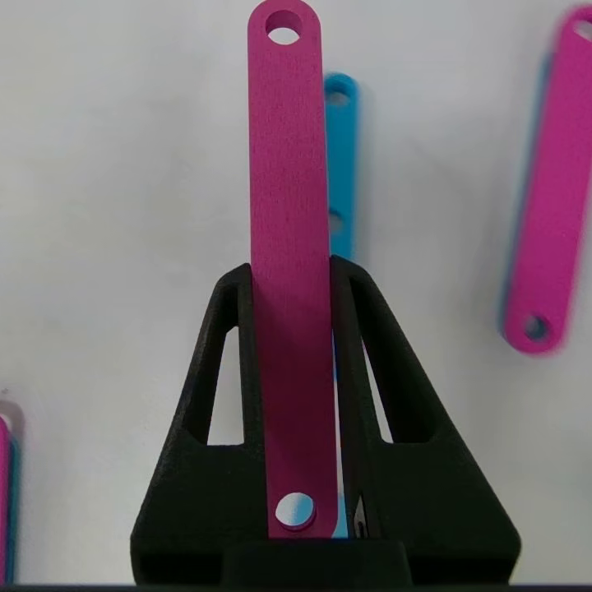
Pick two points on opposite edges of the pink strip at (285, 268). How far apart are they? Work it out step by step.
True span: about 1.8 cm
Edge pixels: (251, 270), (329, 267)
Span in pixels = sqrt((329 - 251)^2 + (270 - 267)^2) = 78 px
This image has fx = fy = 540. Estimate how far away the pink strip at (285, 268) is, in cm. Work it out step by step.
Distance from the camera = focal length * true span / span in pixels = 540 * 1.8 / 78 = 12.5 cm
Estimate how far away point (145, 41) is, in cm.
22.5
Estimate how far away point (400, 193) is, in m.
0.20
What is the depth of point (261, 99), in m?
0.13
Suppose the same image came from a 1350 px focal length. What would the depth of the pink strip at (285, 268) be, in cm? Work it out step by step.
Distance from the camera = focal length * true span / span in pixels = 1350 * 1.8 / 78 = 31.2 cm
